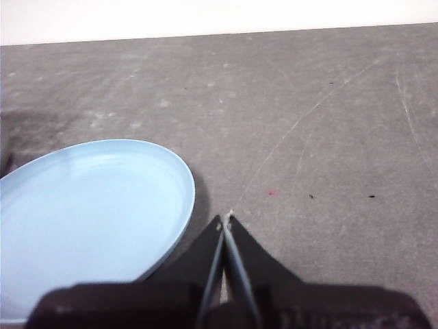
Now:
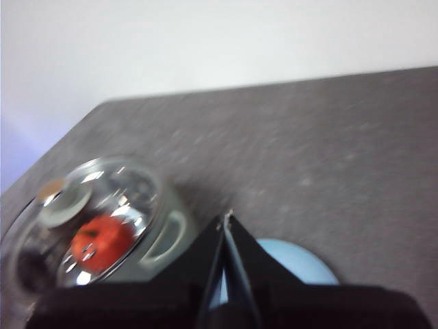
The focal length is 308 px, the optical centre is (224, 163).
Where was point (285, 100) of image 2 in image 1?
[150, 49]
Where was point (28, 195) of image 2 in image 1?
out of view
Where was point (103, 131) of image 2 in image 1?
out of view
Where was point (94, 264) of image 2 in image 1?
out of view
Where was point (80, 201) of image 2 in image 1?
out of view
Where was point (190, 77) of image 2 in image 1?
[42, 26]
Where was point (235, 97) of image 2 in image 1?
[95, 47]
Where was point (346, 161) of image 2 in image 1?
[207, 87]
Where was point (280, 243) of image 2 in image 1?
[123, 142]
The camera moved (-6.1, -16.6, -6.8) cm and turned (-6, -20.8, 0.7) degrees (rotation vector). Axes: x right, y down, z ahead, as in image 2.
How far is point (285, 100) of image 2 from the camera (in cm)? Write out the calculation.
In image 1: (150, 49)
Lens distortion: small
With the camera's turn undone = (150, 49) rotated by (6, 20.8, -0.7) degrees = (261, 14)
Shift in y = 14 − 100 = -86 px
Pixels from centre = 14 − 163 = -149 px
Depth = (focal length × move down − pixels from centre × move ahead) ÷ shift = (308 × (-16.6) − (-149) × (-6.8)) ÷ (-86) = (-5112.8 − 1013.2) ÷ (-86) = -6126 ÷ (-86) = 71.2 cm
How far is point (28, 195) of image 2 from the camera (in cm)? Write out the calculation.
In image 1: out of view, so can't triangulate
Estimated depth ≈ 76.8 cm
